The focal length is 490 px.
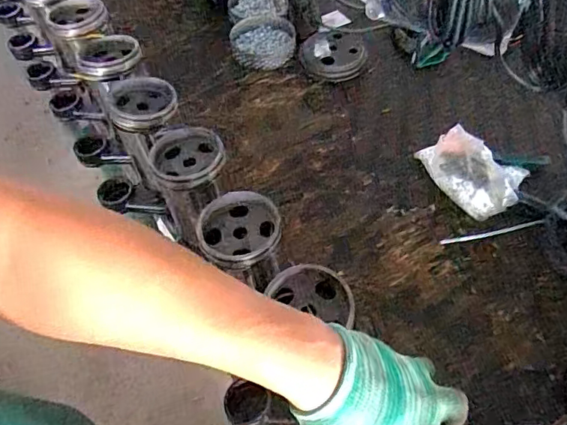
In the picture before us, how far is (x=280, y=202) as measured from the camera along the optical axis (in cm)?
78.7

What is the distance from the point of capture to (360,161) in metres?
0.831

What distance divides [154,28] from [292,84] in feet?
1.252

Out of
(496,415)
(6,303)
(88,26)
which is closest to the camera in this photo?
(6,303)

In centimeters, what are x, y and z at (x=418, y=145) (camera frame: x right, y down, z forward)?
(24.0, -12.0, 84.9)

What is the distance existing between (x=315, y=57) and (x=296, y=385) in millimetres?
744

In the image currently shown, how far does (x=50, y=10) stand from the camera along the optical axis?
0.834 metres

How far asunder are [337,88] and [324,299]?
0.548m

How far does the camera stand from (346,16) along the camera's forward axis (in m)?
1.021

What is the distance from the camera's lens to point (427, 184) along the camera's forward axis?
79.0cm

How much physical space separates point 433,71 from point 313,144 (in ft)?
1.018

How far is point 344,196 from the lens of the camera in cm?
78.9

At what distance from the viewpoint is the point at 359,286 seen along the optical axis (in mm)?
699

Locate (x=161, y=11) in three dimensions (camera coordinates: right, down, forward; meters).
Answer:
(-0.281, -0.468, 1.127)

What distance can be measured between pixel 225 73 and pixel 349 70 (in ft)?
0.832

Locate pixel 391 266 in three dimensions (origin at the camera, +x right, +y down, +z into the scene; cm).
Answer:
(15.9, 7.8, 71.3)

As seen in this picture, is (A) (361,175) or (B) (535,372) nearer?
(B) (535,372)

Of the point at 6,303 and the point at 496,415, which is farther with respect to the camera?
the point at 496,415

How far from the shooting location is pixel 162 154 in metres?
0.630

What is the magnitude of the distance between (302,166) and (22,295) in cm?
55.3

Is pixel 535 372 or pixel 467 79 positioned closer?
pixel 535 372

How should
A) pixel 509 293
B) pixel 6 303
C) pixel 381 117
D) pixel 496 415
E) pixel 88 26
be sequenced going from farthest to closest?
pixel 381 117 → pixel 88 26 → pixel 509 293 → pixel 496 415 → pixel 6 303

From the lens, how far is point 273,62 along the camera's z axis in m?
0.988
